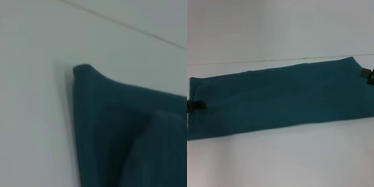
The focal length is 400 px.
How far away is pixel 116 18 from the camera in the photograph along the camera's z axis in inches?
13.02

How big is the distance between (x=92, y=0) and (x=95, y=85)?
93 millimetres

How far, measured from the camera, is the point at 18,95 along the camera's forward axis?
23.9 centimetres

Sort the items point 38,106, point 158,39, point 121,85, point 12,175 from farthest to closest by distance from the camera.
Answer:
1. point 158,39
2. point 121,85
3. point 38,106
4. point 12,175

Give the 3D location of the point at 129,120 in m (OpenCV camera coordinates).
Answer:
(0.023, 0.018, 0.267)

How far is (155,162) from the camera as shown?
248 mm

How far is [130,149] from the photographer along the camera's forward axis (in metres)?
0.25

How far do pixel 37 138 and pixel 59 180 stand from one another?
26mm

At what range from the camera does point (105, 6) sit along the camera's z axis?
0.33 meters

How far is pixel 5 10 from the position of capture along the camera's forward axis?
0.28m

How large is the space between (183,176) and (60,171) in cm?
7.8

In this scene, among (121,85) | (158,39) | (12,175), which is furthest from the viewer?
(158,39)

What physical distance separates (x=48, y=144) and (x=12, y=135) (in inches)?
0.87

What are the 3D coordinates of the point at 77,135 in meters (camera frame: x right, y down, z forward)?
(-0.010, 0.025, 0.241)

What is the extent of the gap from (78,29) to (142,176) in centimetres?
12.2

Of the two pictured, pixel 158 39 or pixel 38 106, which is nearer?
pixel 38 106

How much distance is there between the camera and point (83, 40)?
0.30 m

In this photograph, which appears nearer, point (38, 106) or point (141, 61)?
point (38, 106)

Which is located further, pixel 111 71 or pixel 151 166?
pixel 111 71

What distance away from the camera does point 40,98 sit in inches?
9.71

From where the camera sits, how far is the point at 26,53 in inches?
10.30

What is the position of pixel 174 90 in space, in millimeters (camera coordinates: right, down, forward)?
(61, -2, 313)

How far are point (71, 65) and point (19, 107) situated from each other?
0.06m
